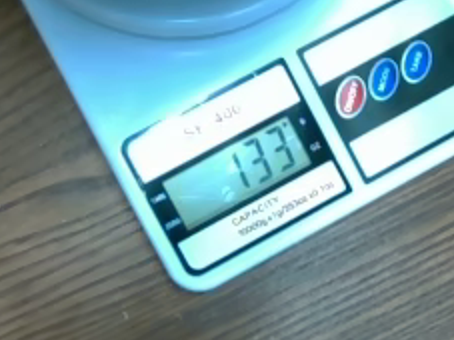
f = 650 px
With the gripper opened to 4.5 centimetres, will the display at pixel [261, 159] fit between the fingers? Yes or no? Yes.
